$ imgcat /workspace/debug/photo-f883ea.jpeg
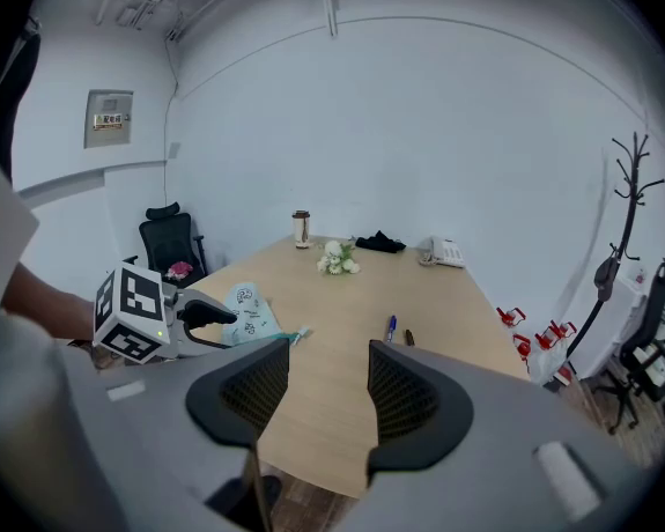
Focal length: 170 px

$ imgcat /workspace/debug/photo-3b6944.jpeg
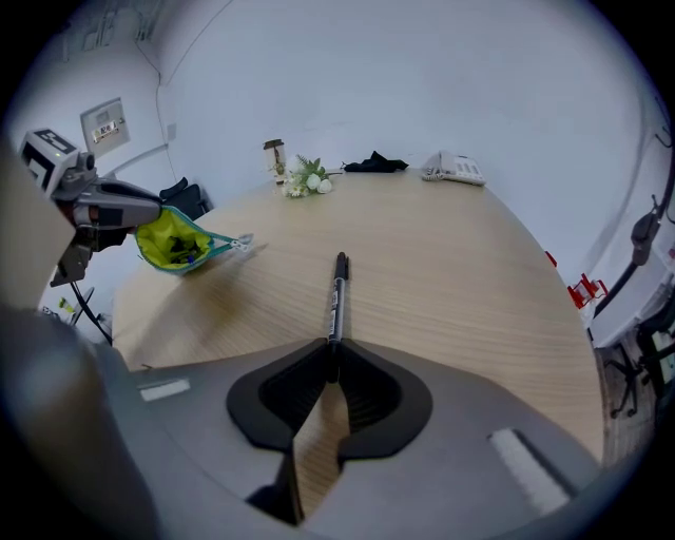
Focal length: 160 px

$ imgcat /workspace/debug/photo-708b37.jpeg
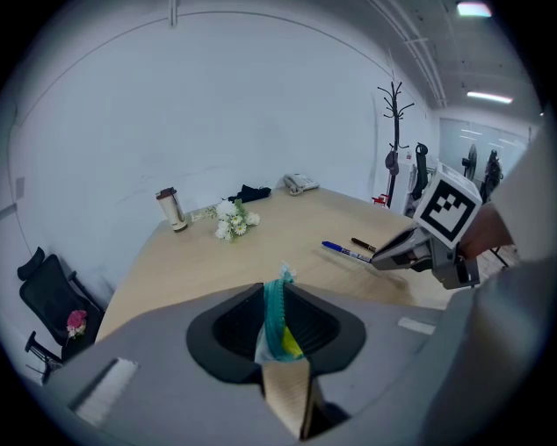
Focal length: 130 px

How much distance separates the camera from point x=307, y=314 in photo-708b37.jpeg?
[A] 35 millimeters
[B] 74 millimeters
B

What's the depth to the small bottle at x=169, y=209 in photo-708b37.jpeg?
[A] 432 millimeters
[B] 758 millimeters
A

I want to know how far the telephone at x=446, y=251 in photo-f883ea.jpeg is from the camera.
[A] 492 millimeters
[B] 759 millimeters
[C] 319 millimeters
B

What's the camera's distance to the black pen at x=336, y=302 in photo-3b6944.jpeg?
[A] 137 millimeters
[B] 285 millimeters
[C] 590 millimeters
A

